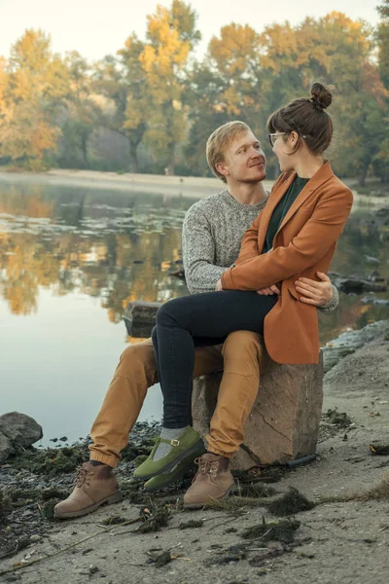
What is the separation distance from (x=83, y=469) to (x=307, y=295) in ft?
4.38

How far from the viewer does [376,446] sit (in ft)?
14.3

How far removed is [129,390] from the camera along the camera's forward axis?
13.1 ft

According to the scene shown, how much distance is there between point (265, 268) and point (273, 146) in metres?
0.69

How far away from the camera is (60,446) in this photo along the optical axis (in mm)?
5977

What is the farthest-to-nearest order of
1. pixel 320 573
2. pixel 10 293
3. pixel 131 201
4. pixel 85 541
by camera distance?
pixel 131 201 > pixel 10 293 > pixel 85 541 > pixel 320 573

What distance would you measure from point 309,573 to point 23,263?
1355cm

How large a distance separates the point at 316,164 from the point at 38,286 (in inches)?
380

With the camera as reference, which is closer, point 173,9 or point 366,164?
point 366,164

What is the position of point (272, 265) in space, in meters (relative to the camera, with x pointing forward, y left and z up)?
(3.92, -0.37, 0.13)

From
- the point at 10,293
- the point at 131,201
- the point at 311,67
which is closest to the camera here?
the point at 10,293

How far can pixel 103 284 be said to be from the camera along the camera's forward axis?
547 inches

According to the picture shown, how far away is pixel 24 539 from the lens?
3.61 m

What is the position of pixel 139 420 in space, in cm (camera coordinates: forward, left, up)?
(654, 43, -101)

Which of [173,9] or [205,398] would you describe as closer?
[205,398]

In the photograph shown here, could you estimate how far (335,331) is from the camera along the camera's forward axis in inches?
413

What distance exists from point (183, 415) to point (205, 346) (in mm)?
382

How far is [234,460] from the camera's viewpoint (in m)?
4.30

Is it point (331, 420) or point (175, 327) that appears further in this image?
point (331, 420)

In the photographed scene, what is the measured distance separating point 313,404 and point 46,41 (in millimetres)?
70283

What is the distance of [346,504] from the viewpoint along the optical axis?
336cm

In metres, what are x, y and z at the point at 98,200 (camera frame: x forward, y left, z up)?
(37.09, 4.25, 4.08)

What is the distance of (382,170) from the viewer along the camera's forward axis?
158ft
